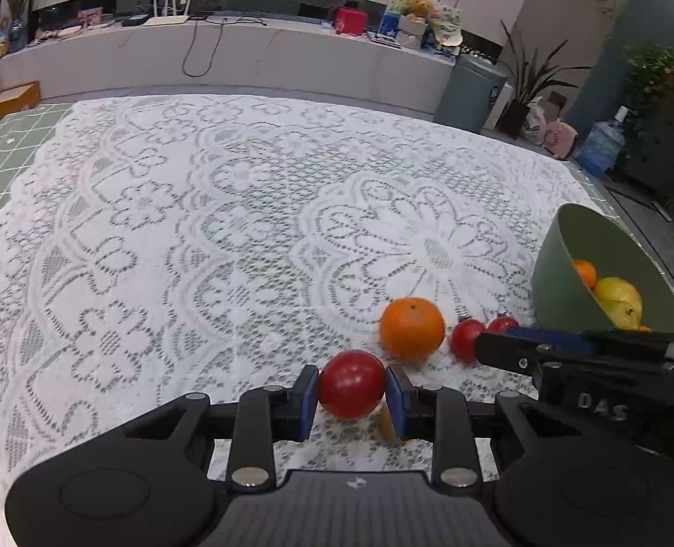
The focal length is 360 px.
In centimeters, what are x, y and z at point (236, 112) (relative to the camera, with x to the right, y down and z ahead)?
(-13.7, -21.6, 42.9)

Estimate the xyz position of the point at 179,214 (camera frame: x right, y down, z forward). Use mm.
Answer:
(-137, -52, 286)

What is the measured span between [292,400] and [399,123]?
0.50 meters

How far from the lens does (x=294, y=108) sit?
46.9cm

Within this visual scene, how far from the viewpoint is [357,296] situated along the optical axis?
271 mm

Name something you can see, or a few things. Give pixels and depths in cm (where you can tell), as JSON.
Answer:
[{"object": "white lace tablecloth", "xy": [187, 237]}, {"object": "small round glossy red tomato", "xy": [351, 384], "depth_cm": 14.5}]

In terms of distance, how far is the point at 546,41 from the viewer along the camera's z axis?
1579 mm

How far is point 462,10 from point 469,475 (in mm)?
2167

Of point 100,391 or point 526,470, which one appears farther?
point 100,391

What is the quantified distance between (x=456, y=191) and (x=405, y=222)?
0.12m

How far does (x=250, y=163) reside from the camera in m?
0.36

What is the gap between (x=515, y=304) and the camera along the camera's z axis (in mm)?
304

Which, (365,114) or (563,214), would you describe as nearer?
(563,214)

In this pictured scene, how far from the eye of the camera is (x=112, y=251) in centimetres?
24.5

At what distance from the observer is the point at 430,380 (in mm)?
234

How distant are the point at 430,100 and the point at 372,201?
161.5 cm

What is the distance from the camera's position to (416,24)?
1448mm

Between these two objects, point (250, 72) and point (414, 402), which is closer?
point (414, 402)
